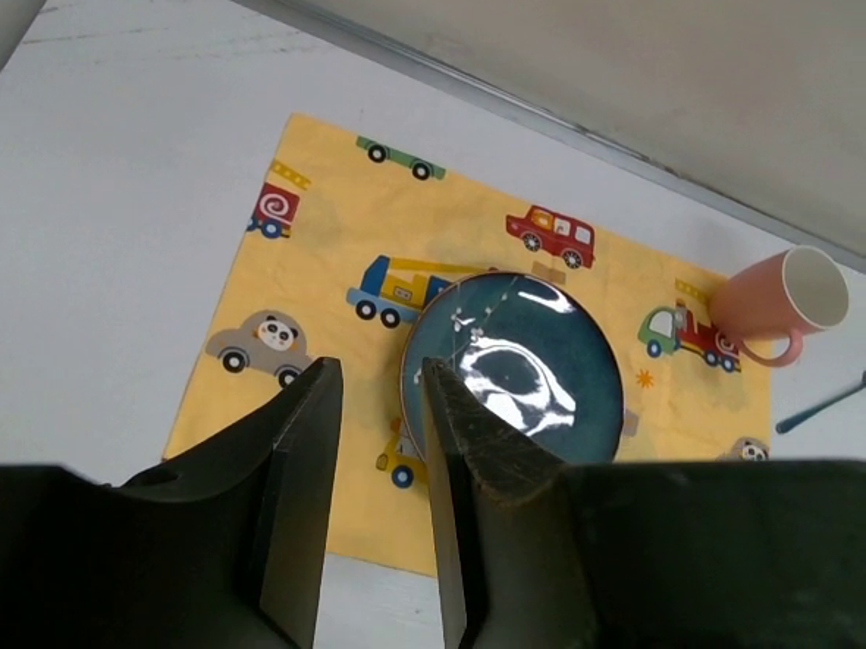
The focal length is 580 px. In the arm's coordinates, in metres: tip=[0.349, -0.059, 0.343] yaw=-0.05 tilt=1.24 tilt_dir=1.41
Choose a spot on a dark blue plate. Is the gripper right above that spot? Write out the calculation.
Dark blue plate: at (514, 370)
Where the gripper would land: (272, 459)
Error right in the picture ≈ 0.208 m
Error up in the picture ≈ 0.080 m
Picture right, in the arm's axes = (cos(yaw), sin(yaw)) = (cos(-0.05), sin(-0.05)) = (0.999, -0.050)
Picture up, in the arm's axes = (-sin(yaw), cos(yaw)) = (0.050, 0.999)
Move = error right × picture right + error up × picture up = 0.208 × (0.999, -0.050) + 0.080 × (0.050, 0.999) = (0.212, 0.070) m
New position = tip + move = (0.349, -0.059) + (0.212, 0.070) = (0.561, 0.011) m
Length of the move = √(0.212² + 0.070²) = 0.223 m
Lined up (within 0.02 m)? 0.223 ≥ 0.02, so no
